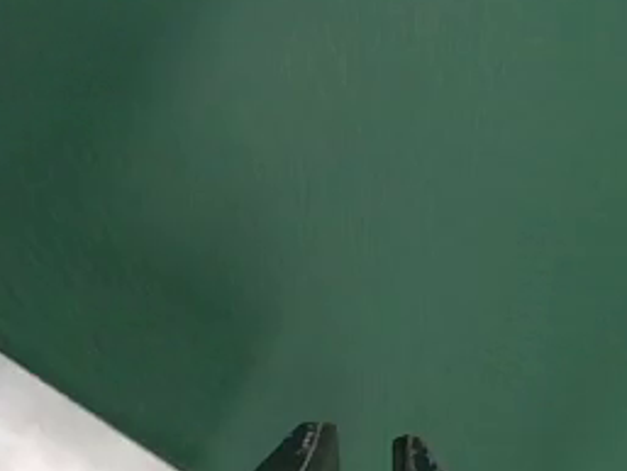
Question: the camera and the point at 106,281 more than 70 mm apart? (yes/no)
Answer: yes

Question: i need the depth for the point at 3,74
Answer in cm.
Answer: Close to 16.2 cm.

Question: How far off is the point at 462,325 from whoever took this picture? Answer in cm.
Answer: I'd estimate 20.4 cm.

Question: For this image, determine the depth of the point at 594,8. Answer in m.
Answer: The camera is 0.194 m from the point at 594,8.

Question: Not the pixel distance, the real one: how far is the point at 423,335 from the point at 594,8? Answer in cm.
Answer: ~7.5 cm

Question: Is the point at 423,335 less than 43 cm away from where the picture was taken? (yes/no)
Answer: yes

